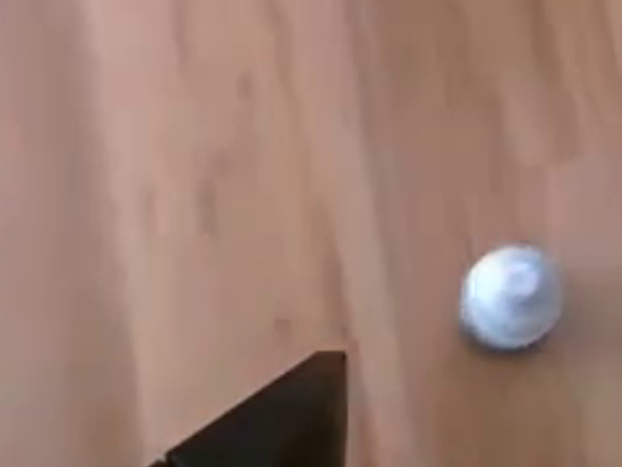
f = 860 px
Operator: From this vantage point, how far off is point (148, 370)? No need to be exact. Write numbers in words.
Robot: Nineteen centimetres.
Operator: From this vantage point, how far off is point (32, 286)? No need to be exact. Write numbers in words.
Robot: Twenty centimetres.
Operator: From this vantage point, how far off is point (604, 125)? No need to be exact. Write numbers in words.
Robot: Eighteen centimetres.
Operator: From this vantage point, how far off is point (85, 212)? No need to be exact. Write numbers in words.
Robot: Twenty centimetres.
Operator: From this vantage point, how far off is point (454, 9)? No need to be exact. Write numbers in words.
Robot: Twenty centimetres.
